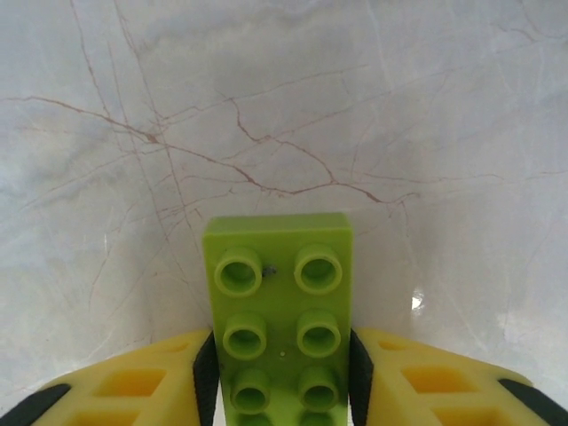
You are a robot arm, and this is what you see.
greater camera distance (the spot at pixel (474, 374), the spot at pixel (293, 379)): spot at pixel (293, 379)
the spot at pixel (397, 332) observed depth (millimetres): 91
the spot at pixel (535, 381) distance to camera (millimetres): 96
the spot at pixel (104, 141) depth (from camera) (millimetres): 75
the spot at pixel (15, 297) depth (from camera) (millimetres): 88
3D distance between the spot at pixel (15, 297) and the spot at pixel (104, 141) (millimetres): 49
